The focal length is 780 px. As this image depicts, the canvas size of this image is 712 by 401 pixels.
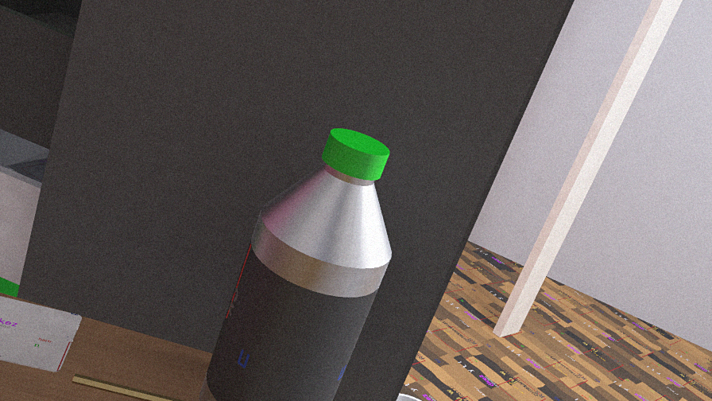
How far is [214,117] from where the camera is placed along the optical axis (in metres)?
0.45

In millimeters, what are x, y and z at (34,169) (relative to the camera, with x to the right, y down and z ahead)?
(-243, -23, 588)

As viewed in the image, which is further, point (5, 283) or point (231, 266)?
point (5, 283)

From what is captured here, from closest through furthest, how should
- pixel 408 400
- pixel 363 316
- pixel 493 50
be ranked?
pixel 363 316 → pixel 493 50 → pixel 408 400

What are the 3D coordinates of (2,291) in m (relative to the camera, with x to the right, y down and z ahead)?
(-0.312, 0.080, 0.687)

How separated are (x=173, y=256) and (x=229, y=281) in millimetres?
38

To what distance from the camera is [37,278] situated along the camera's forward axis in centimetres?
50.8

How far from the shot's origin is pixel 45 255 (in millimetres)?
502

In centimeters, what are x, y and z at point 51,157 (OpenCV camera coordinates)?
(-18.8, -2.6, 48.0)

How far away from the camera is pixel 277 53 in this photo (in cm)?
43.3

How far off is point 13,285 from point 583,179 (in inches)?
90.03

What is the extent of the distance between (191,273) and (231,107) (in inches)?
4.35

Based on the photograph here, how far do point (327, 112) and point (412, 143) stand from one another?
0.05m

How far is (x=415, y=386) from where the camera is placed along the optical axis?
2.40 m

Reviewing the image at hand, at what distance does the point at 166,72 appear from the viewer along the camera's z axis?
0.45 meters

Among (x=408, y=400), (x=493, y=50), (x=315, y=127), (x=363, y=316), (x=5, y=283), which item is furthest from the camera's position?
(x=408, y=400)

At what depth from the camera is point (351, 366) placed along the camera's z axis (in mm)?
483

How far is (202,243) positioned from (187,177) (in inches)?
1.64

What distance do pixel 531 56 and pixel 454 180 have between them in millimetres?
79

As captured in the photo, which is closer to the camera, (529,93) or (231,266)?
(529,93)

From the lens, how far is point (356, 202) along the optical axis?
0.36 meters

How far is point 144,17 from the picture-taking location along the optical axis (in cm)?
44.2
